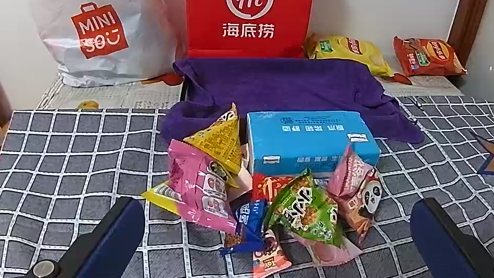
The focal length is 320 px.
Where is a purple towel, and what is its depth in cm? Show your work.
Location: (270, 84)
Opposite edges: (185, 99), (395, 101)
Size in the image = √((395 − 185)² + (101 − 99)²) = 210 px
True size ≈ 35.0 cm
Depth = focal length × true size ÷ size in the image = 320 × 35.0 ÷ 210 = 53.3 cm
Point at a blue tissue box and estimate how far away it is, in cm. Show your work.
Location: (288, 142)
Opposite edges: (248, 144), (376, 142)
Size in the image = √((376 − 248)² + (144 − 142)²) = 128 px
True size ≈ 15.6 cm
Depth = focal length × true size ÷ size in the image = 320 × 15.6 ÷ 128 = 39.0 cm
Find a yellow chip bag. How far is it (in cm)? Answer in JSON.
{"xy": [366, 53], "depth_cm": 68.3}
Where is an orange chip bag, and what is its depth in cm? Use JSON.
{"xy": [420, 55], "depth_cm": 71.6}
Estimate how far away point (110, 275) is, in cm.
7.6
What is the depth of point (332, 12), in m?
0.702
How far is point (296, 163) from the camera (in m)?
0.360
